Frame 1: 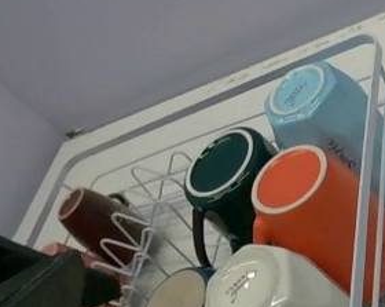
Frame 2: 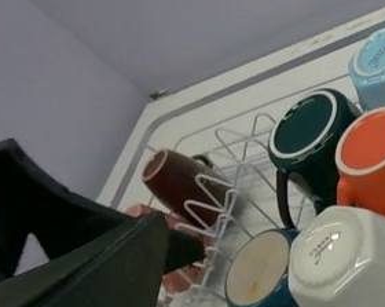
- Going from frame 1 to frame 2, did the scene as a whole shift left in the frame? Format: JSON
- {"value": "no"}
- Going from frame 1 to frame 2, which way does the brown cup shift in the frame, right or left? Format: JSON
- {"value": "right"}
